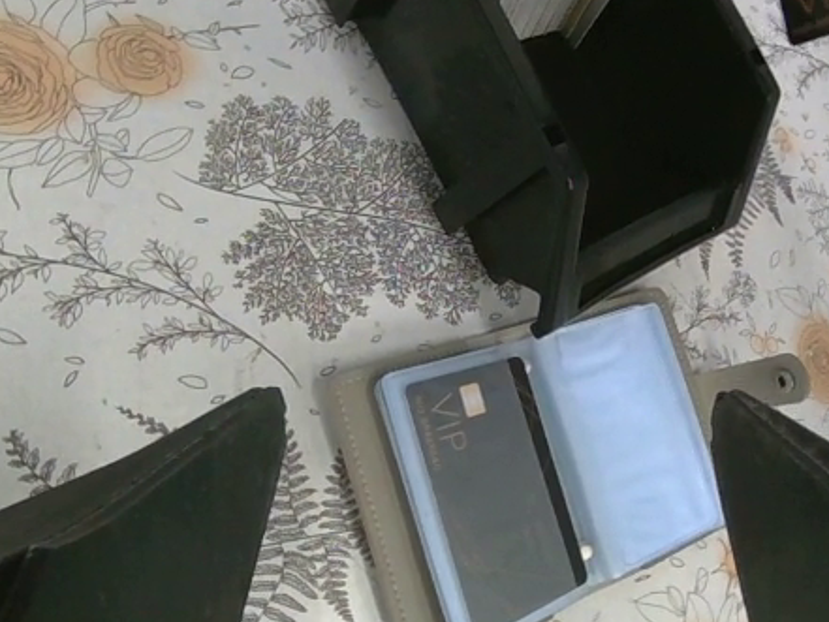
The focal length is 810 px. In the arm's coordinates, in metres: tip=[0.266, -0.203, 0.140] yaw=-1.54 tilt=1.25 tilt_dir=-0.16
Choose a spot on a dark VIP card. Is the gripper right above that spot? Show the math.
Dark VIP card: at (476, 416)
Where the gripper would land: (294, 478)
Offset right in the picture ~ 0.057 m
Offset up in the picture ~ 0.023 m
Picture right, in the arm's axes = (cos(yaw), sin(yaw)) = (cos(-1.54), sin(-1.54)) = (0.031, -1.000)
Picture up, in the arm's axes = (-sin(yaw), cos(yaw)) = (1.000, 0.031)
Move = offset right * picture right + offset up * picture up = 0.057 * (0.031, -1.000) + 0.023 * (1.000, 0.031) = (0.025, -0.056) m
Target = tip + move = (0.266, -0.203) + (0.025, -0.056) = (0.291, -0.259) m
Distance to move = sqrt(0.025**2 + (-0.056)**2) = 0.061 m
Lined up (within 0.02 m)? 0.061 >= 0.02, so no
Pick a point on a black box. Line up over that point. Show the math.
Black box: at (538, 124)
Where the gripper would land: (294, 478)
Offset right in the picture ~ 0.043 m
Offset up in the picture ~ 0.101 m
Picture right, in the arm's axes = (cos(yaw), sin(yaw)) = (cos(-1.54), sin(-1.54)) = (0.031, -1.000)
Picture up, in the arm's axes = (-sin(yaw), cos(yaw)) = (1.000, 0.031)
Move = offset right * picture right + offset up * picture up = 0.043 * (0.031, -1.000) + 0.101 * (1.000, 0.031) = (0.102, -0.040) m
Target = tip + move = (0.266, -0.203) + (0.102, -0.040) = (0.368, -0.243) m
Distance to move = sqrt(0.102**2 + (-0.040)**2) = 0.110 m
Already lined up (within 0.02 m)? 0.110 >= 0.02, so no
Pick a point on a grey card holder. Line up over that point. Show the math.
Grey card holder: at (769, 378)
Where the gripper would land: (294, 478)
Offset right in the picture ~ 0.188 m
Offset up in the picture ~ 0.049 m
Picture right, in the arm's axes = (cos(yaw), sin(yaw)) = (cos(-1.54), sin(-1.54)) = (0.031, -1.000)
Picture up, in the arm's axes = (-sin(yaw), cos(yaw)) = (1.000, 0.031)
Move = offset right * picture right + offset up * picture up = 0.188 * (0.031, -1.000) + 0.049 * (1.000, 0.031) = (0.055, -0.186) m
Target = tip + move = (0.266, -0.203) + (0.055, -0.186) = (0.321, -0.389) m
Distance to move = sqrt(0.055**2 + (-0.186)**2) = 0.194 m
Already lined up (within 0.02 m)? 0.194 >= 0.02, so no
